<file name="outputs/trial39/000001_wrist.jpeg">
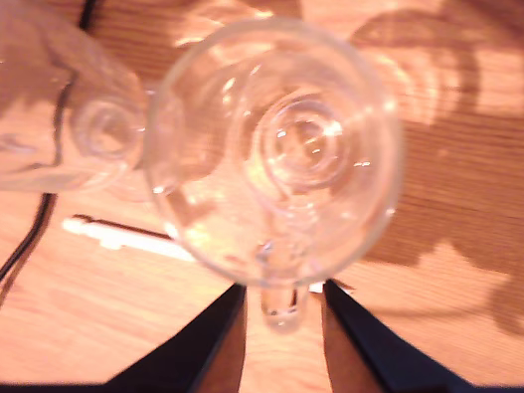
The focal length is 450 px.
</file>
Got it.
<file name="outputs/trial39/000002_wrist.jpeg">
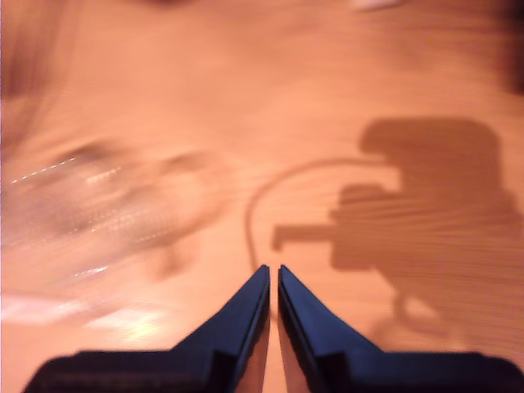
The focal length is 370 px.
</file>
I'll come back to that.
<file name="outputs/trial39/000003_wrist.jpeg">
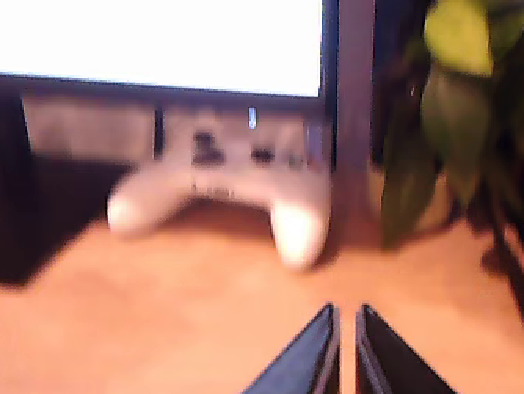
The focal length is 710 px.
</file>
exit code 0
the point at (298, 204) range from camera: 0.459 m
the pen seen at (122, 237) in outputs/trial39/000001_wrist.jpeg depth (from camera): 0.237 m
